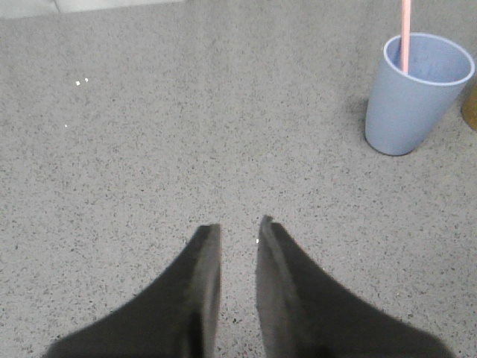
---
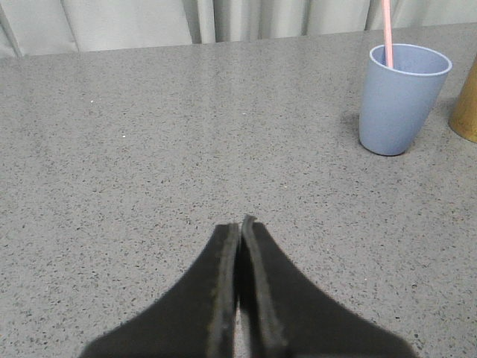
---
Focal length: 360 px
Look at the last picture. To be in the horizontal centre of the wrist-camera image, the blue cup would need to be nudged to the left.
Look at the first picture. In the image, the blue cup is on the right.
